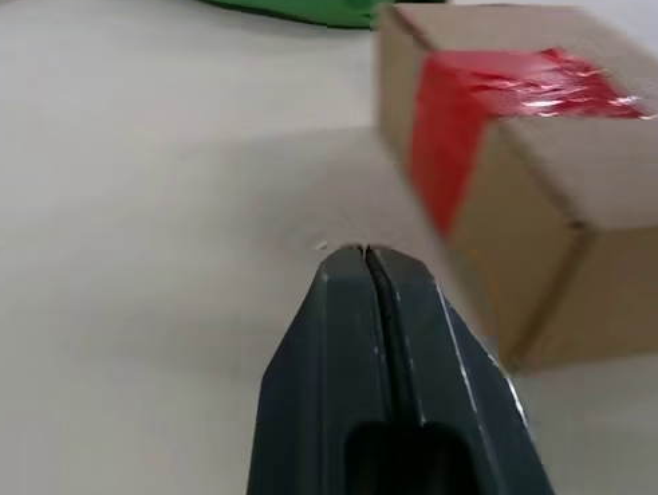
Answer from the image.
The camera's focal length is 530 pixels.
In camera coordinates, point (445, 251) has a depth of 190 millimeters.
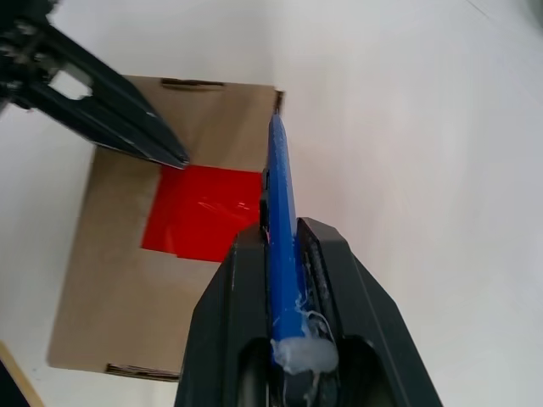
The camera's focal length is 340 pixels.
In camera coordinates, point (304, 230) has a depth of 82 millimeters.
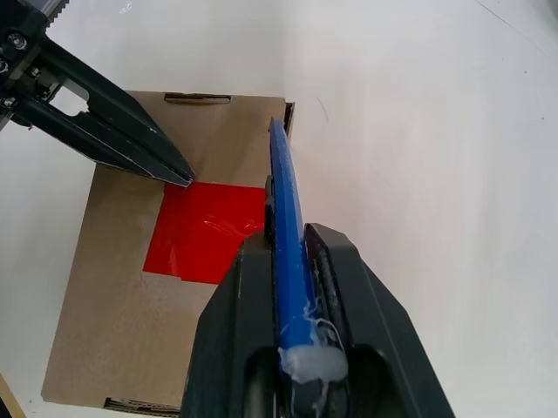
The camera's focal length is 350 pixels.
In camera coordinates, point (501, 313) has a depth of 186 millimeters.
